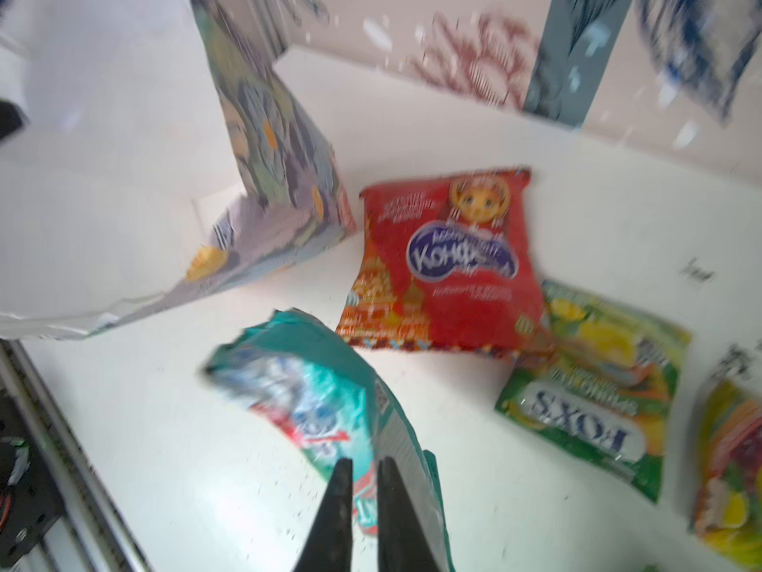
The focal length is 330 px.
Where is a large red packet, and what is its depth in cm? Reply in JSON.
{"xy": [445, 288], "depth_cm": 34.0}
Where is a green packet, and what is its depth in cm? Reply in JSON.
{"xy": [593, 397], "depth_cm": 29.3}
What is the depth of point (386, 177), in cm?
49.5
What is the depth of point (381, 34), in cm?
57.5
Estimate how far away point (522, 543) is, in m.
0.28
